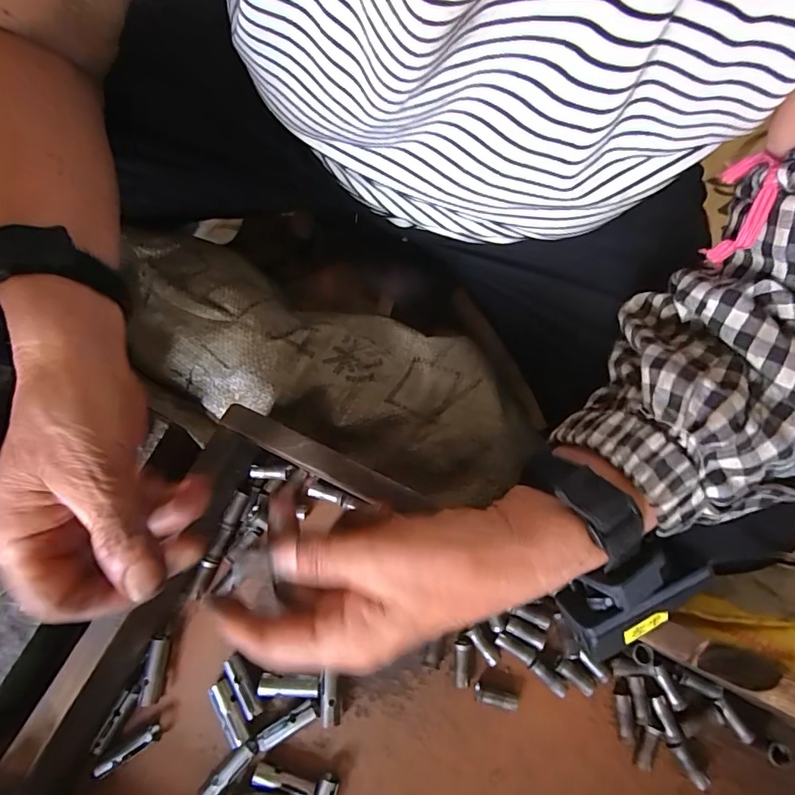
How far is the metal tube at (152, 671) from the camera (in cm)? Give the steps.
Edge pixels: (159, 635), (149, 707)
Actual size ≈ 4.6 cm
Apparent size = sqrt((159 - 149)^2 + (707 - 635)^2) = 73 px
Focal length ≈ 470 px
Distance = focal length * actual size / apparent size = 470 * 4.6 / 73 = 29.6 cm
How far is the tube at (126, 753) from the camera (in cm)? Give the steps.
Edge pixels: (91, 774), (161, 724)
Actual size ≈ 5.2 cm
Apparent size = sqrt((161 - 91)^2 + (774 - 724)^2) = 86 px
Distance = focal length * actual size / apparent size = 470 * 5.2 / 86 = 28.4 cm
